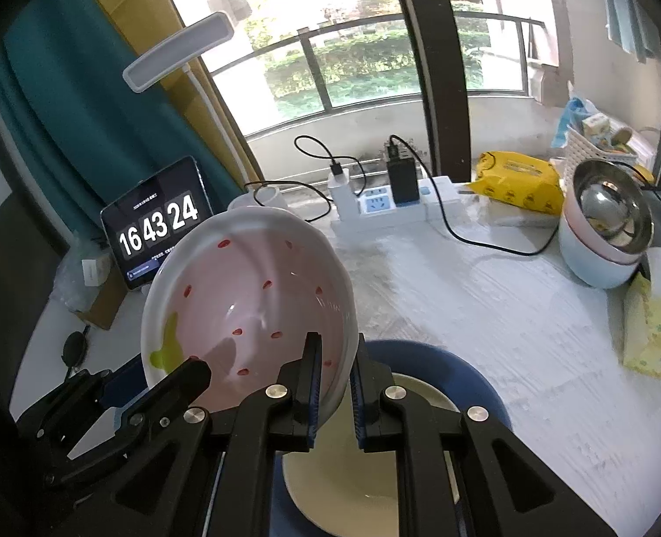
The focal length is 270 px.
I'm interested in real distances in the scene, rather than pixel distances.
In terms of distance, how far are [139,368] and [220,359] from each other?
5.3 cm

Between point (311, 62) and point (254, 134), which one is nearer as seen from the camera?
point (311, 62)

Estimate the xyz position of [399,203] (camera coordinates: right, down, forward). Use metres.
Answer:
(0.095, -0.089, 0.353)

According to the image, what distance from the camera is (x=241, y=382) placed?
0.148 metres

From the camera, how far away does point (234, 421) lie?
0.064 m

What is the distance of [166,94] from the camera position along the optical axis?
10.84 inches

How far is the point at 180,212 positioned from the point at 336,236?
0.889 ft

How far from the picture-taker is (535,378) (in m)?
0.175

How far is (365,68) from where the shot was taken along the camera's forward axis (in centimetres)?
142.0

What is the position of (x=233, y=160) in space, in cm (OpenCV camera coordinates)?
(-15.7, -17.5, 39.0)

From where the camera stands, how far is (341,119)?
163.4cm

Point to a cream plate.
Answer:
[363,486]

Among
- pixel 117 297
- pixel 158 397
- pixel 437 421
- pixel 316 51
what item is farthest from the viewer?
pixel 316 51

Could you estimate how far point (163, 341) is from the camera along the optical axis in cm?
12.8

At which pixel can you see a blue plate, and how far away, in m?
(468, 377), 0.138 m

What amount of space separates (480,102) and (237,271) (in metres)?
1.976

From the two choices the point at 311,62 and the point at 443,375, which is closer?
the point at 443,375

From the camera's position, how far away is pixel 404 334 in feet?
0.842

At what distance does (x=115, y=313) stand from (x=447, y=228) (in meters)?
0.621
